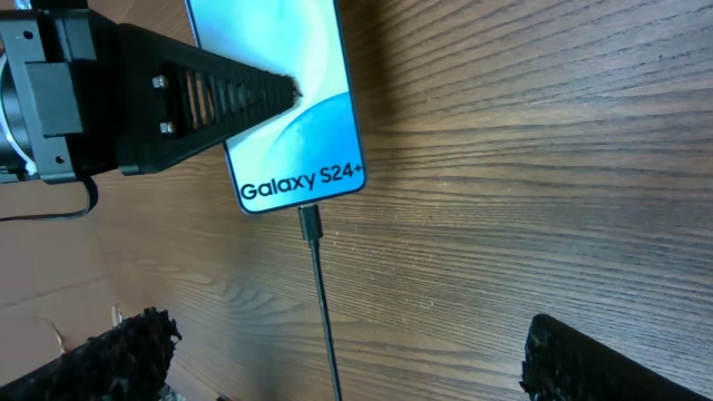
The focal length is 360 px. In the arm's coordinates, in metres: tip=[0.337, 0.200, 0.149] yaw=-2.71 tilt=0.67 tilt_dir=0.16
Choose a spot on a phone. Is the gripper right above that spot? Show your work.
Phone: pixel (295, 156)
Spot straight below the gripper: (515, 204)
Gap right in the picture ~ -0.095 m
Gap up in the picture ~ 0.030 m
Picture right, in the arm's axes = (cos(yaw), sin(yaw)) = (cos(-2.71), sin(-2.71)) = (-0.908, -0.418)
Picture up, in the arm's axes = (-sin(yaw), cos(yaw)) = (0.418, -0.908)
Move = gap right * picture right + gap up * picture up = -0.095 * (-0.908, -0.418) + 0.030 * (0.418, -0.908) = (0.099, 0.012) m
Goal = tip + move = (0.337, 0.200) + (0.099, 0.012) = (0.436, 0.212) m
Length of the move = sqrt(0.099**2 + 0.012**2) = 0.100 m
Lined up (within 0.02 m)? 0.100 >= 0.02, so no
